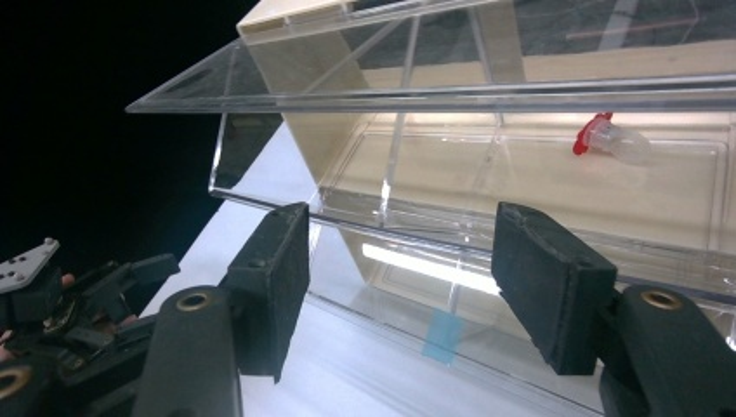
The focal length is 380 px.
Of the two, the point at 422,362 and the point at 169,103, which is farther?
the point at 422,362

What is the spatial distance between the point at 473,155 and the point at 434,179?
0.030m

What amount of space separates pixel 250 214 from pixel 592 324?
52.4cm

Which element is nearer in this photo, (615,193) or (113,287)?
(615,193)

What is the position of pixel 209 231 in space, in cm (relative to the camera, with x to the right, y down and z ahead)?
(-23.9, 3.6, 56.9)

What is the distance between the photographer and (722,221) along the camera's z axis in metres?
0.165

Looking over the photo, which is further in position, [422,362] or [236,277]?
[422,362]

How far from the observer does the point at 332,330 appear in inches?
14.78

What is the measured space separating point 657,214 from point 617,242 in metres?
0.023

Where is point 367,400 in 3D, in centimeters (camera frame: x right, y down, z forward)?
(0.0, 16.4, 32.1)

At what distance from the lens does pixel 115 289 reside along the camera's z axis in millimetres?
370

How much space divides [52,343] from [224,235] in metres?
0.263

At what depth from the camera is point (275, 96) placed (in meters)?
0.123

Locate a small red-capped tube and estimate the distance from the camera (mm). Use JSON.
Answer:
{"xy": [608, 138], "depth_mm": 204}

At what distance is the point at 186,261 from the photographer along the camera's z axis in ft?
1.817

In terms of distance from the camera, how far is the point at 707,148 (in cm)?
18.7

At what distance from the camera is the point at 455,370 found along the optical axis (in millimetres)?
302

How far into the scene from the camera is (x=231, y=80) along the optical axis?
0.166 m
